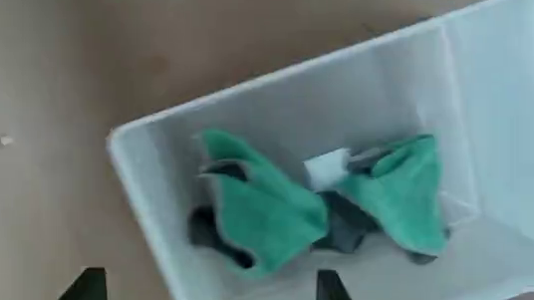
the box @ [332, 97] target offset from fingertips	9.8 centimeters to the right, 7.5 centimeters up, 22.4 centimeters forward.
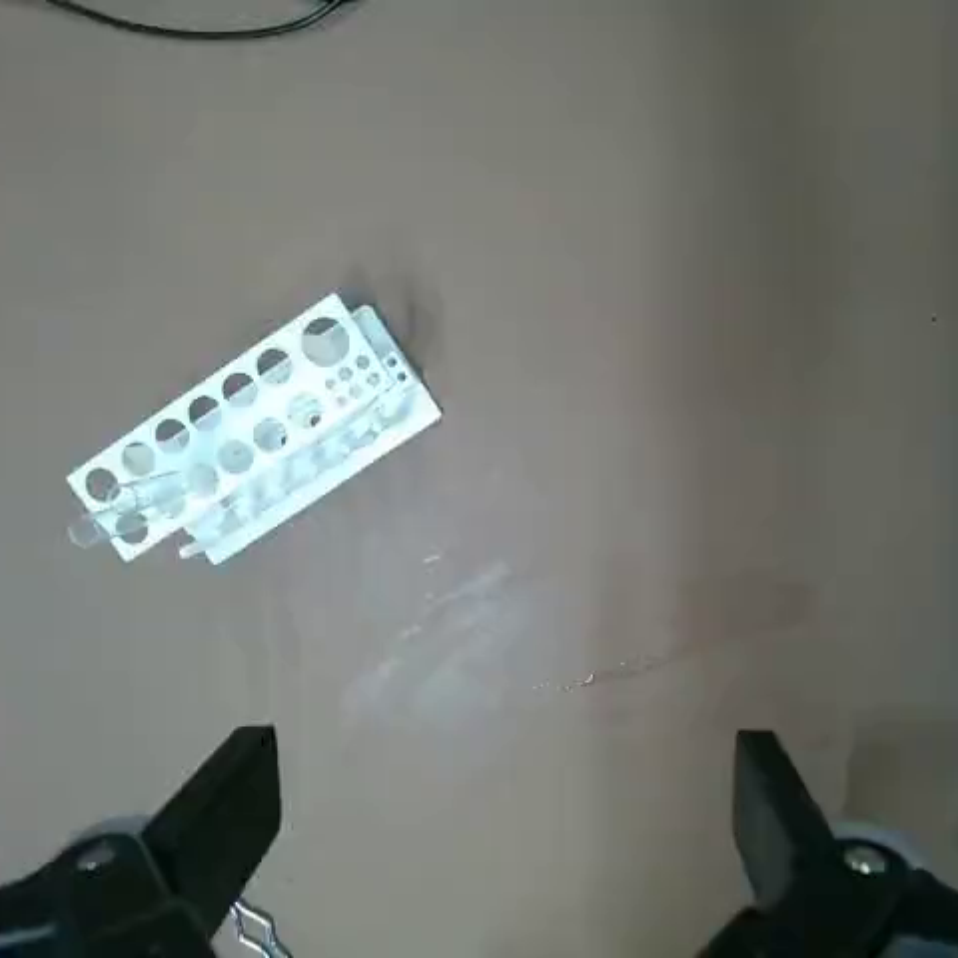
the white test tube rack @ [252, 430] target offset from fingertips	19.1 centimeters to the left, 4.5 centimeters up, 34.8 centimeters forward.
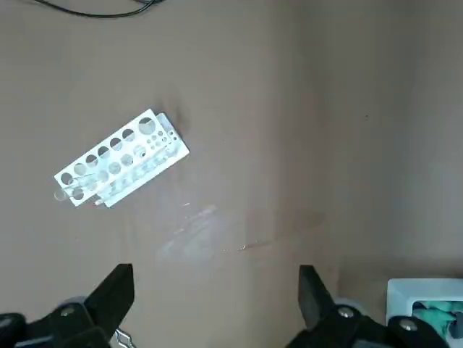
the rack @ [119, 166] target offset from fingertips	20.1 centimeters to the left, 2.7 centimeters up, 35.1 centimeters forward.
